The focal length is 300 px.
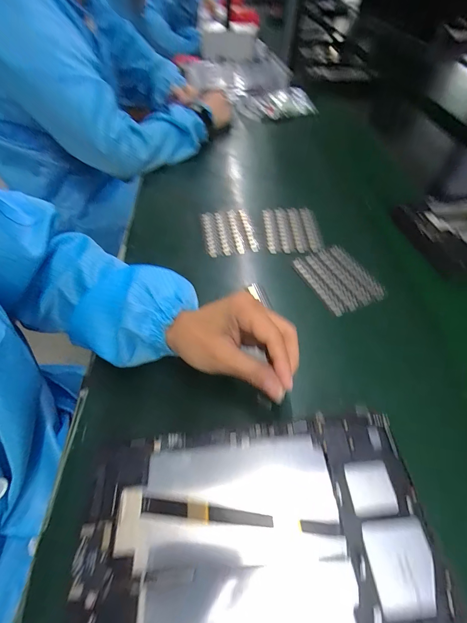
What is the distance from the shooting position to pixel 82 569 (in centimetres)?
20.1

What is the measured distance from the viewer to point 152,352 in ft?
0.98

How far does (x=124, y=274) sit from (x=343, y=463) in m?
0.26

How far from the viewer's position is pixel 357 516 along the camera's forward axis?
21.4cm

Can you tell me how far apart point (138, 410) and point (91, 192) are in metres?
0.63

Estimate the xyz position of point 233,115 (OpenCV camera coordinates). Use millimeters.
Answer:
(0, -493, 764)

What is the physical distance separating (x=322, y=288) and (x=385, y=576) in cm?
27.5

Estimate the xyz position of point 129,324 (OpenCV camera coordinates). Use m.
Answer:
(-0.090, 0.011, 0.262)

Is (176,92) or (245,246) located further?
(176,92)

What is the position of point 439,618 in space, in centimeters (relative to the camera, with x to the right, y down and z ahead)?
(12.3, 18.3, 18.2)

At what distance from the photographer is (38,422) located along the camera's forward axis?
0.33 m

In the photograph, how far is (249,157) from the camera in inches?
32.96

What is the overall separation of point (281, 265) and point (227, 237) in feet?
0.32

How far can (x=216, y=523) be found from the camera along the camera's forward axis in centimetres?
21.9

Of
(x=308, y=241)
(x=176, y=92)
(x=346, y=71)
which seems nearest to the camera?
(x=308, y=241)

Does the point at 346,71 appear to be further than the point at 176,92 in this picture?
Yes

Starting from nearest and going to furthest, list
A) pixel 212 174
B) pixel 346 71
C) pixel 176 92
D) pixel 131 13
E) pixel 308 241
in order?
pixel 308 241, pixel 212 174, pixel 176 92, pixel 131 13, pixel 346 71

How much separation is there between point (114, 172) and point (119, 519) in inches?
22.27

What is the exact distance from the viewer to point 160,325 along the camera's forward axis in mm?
265

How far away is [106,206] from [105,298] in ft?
1.81

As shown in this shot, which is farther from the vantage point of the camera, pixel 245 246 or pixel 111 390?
pixel 245 246

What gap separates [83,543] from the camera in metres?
0.21

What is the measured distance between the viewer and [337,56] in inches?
56.03
